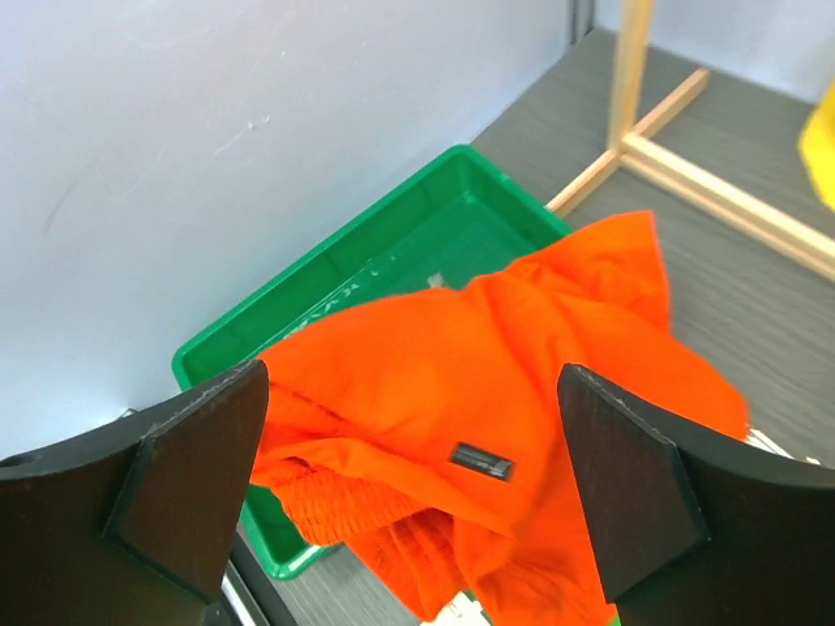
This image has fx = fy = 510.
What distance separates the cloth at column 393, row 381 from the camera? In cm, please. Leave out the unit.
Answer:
34.0
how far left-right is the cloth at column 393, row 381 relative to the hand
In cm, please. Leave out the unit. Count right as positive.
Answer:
-1.5
